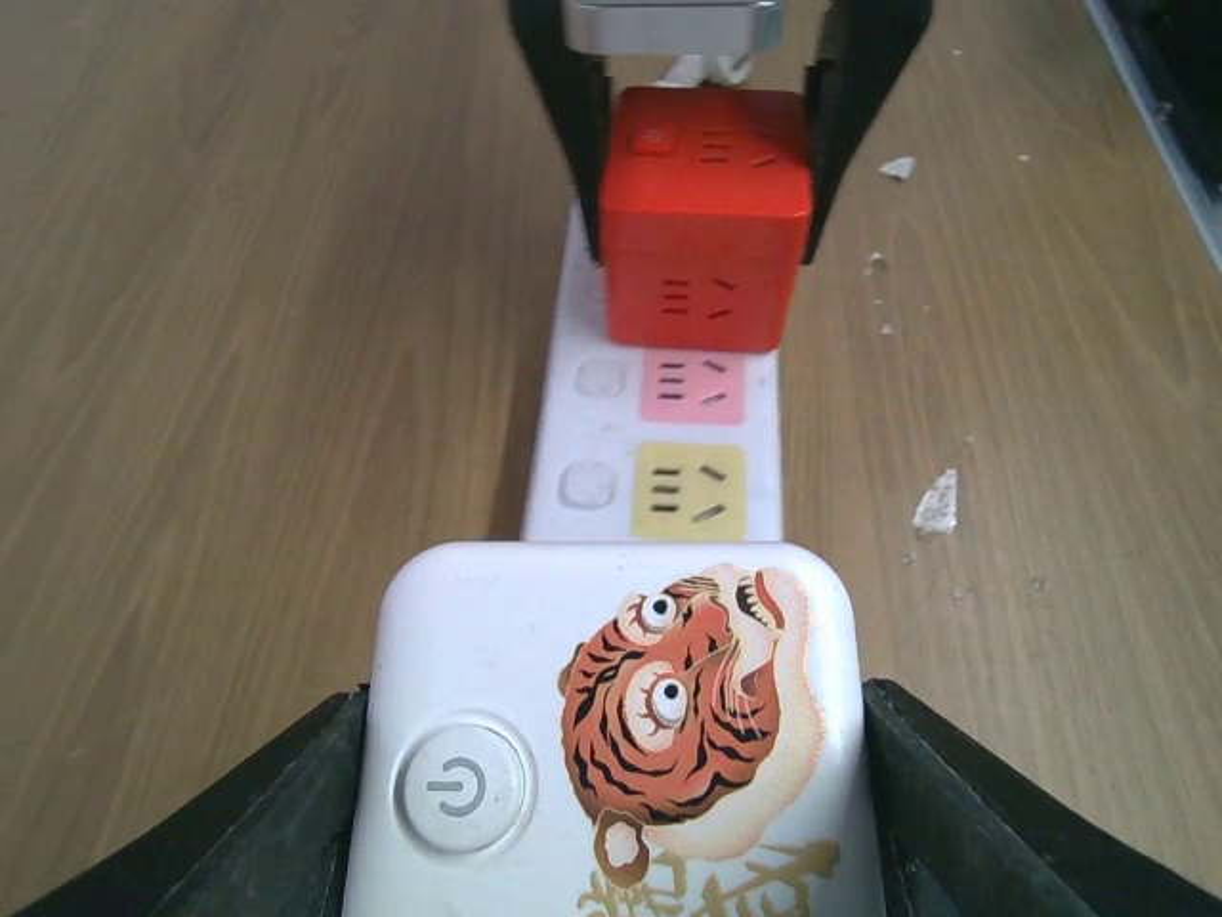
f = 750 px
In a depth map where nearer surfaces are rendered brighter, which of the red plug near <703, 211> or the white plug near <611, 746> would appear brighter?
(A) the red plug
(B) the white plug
B

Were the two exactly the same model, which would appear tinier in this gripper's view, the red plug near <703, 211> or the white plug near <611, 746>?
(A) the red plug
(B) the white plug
A

